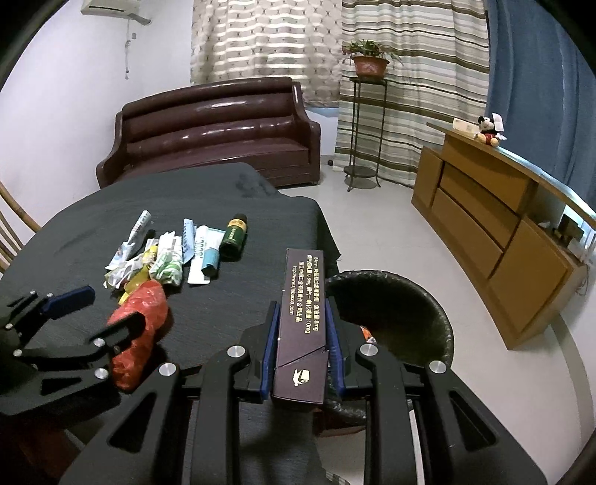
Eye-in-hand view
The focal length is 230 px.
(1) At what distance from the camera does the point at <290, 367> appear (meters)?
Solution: 0.084 meters
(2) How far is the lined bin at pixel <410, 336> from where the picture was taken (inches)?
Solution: 13.0 inches
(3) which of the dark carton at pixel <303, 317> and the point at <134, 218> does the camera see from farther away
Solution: the point at <134, 218>
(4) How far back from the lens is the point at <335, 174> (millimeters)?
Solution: 2107 millimeters
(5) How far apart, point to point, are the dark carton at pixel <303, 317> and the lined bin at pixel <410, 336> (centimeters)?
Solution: 31.0 centimeters
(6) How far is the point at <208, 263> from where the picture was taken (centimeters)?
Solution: 21.7 centimeters
